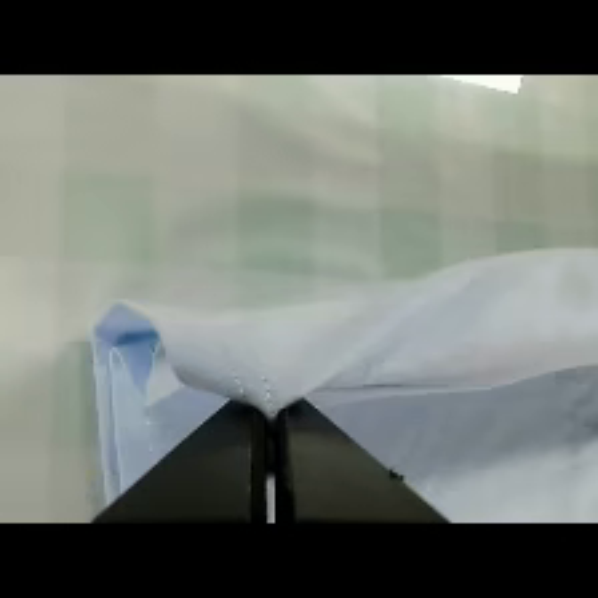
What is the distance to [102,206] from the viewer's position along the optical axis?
0.906 ft

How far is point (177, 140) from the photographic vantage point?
11.61 inches

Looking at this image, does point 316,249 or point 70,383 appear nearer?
point 70,383

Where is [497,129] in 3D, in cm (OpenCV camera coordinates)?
(13.1, -10.8, 38.4)

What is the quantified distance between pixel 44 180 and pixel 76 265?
0.124 ft

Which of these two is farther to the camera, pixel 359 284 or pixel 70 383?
pixel 359 284

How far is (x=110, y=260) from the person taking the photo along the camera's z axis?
0.275 metres

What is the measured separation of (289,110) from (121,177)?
95mm

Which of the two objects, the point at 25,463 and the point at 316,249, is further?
the point at 316,249

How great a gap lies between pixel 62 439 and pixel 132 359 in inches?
1.65

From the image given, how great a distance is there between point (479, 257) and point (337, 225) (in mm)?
93

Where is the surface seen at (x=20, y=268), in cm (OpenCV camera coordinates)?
(-10.4, -1.7, 25.9)

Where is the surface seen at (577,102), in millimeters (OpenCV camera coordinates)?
(195, -134, 417)

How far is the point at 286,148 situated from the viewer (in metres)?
0.320

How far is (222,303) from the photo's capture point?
296 mm

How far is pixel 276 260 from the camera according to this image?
31.1 cm

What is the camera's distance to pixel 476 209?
36.9 centimetres

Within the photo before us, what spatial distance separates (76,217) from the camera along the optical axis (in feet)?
0.888

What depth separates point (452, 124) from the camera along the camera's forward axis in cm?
36.9

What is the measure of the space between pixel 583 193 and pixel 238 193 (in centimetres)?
23.7

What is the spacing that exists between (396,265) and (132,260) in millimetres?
141
